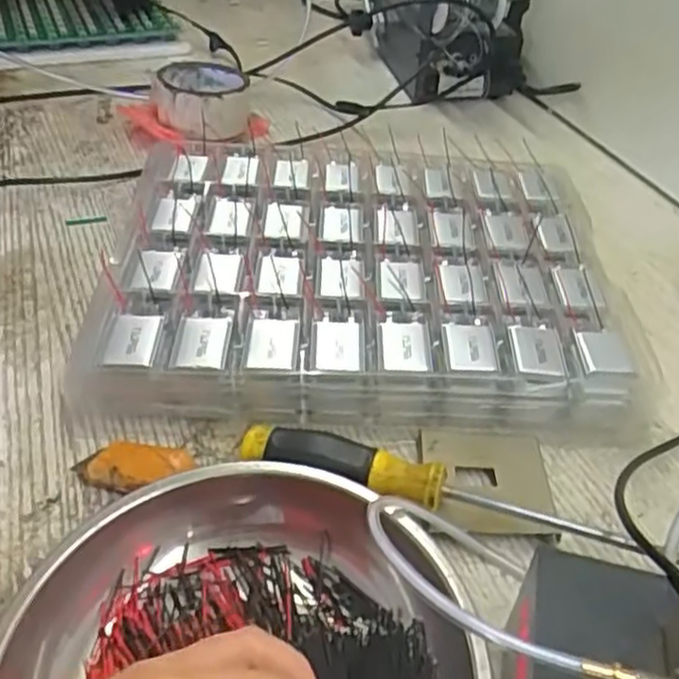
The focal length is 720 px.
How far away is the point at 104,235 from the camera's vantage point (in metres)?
0.54

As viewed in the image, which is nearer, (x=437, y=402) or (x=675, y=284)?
(x=437, y=402)

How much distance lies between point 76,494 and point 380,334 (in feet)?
0.59

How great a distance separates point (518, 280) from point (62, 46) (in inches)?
22.28

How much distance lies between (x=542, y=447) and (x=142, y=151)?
413mm

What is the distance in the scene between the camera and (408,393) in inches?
15.56

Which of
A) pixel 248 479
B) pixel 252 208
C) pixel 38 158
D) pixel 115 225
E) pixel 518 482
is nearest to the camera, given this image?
pixel 248 479

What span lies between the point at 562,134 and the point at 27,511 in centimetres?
58.8

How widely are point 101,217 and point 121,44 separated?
1.016 ft

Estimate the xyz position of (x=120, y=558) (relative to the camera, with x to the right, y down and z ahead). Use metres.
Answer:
(-0.097, 0.097, 0.330)

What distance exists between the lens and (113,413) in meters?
0.40

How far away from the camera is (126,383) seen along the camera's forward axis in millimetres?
390

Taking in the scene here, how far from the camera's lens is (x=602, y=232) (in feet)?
1.97

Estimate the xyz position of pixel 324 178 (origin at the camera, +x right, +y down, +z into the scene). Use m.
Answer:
(-0.011, -0.118, 0.520)

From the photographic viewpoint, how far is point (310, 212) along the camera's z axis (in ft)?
1.60

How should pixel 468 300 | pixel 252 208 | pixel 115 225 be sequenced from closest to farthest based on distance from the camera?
pixel 468 300 < pixel 252 208 < pixel 115 225

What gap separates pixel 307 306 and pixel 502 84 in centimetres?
43.6

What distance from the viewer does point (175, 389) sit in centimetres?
39.2

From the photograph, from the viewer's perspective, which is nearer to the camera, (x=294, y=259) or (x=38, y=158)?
(x=294, y=259)

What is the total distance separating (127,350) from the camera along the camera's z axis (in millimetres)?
389

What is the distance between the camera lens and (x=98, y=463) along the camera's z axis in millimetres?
378

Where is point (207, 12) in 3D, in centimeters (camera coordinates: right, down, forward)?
(-17.3, -43.0, 92.9)

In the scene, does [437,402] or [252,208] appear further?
[252,208]
